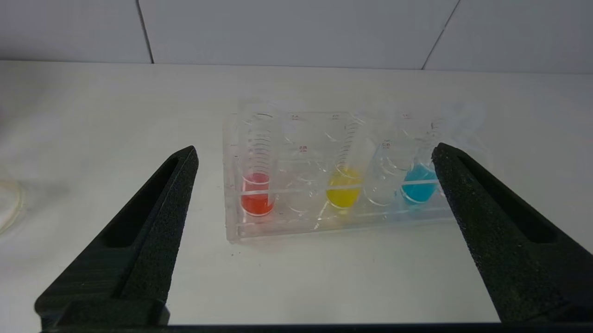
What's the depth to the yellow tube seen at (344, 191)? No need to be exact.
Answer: 27 cm
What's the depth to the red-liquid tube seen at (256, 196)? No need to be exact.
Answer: 25 cm
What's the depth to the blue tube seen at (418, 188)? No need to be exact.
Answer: 28 cm
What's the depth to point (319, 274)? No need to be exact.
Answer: 26 cm
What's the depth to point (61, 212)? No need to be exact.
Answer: 26 cm
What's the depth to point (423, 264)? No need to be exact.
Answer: 28 cm
